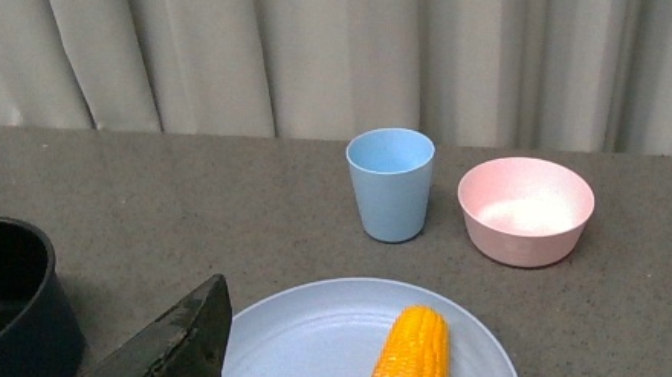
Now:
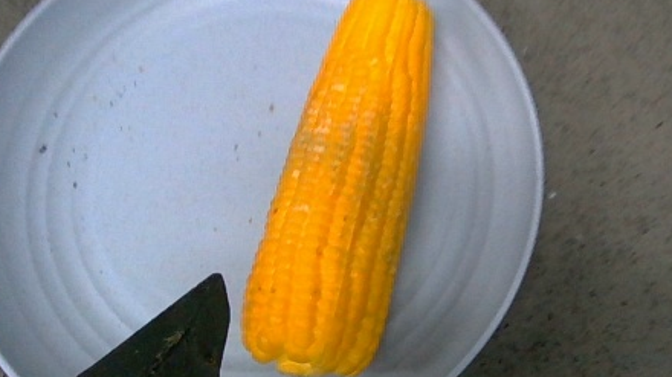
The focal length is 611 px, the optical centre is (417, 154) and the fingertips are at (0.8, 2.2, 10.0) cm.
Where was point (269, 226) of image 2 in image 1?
out of view
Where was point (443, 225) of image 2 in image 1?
out of view
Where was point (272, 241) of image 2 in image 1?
out of view
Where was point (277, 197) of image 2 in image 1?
out of view
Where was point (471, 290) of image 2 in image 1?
out of view
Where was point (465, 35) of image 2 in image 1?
[469, 337]
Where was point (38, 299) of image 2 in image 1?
out of view
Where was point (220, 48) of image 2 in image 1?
[314, 358]
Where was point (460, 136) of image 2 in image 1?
out of view
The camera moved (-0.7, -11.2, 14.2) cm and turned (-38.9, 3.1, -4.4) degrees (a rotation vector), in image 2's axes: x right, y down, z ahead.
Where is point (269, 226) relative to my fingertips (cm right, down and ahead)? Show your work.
In image 1: out of view, so can't triangulate
Depth by eye ≈ 20.9 cm
Right of the camera = (x − centre x) × depth ÷ focal length = (269 − 417) × 20.9 ÷ 611 = -5.1 cm
Down from the camera = (y − centre y) × depth ÷ focal length = (226 − 154) × 20.9 ÷ 611 = 2.5 cm
From the fingertips = (right, down, depth) − fingertips = (-5.1, 2.5, 20.9) − (0.8, 2.2, 10.0) = (-5.9, 0.3, 10.9) cm
Is that point where the fingertips would close? no
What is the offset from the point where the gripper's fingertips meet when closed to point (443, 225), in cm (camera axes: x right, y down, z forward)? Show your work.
In image 1: out of view, so can't triangulate
Depth by eye ≈ 25.0 cm
Right of the camera = (x − centre x) × depth ÷ focal length = (443 − 417) × 25.0 ÷ 611 = 1.1 cm
Down from the camera = (y − centre y) × depth ÷ focal length = (225 − 154) × 25.0 ÷ 611 = 2.9 cm
From the fingertips = (right, down, depth) − fingertips = (1.1, 2.9, 25.0) − (0.8, 2.2, 10.0) = (0.3, 0.7, 15.0) cm
Is that point where the fingertips would close? no
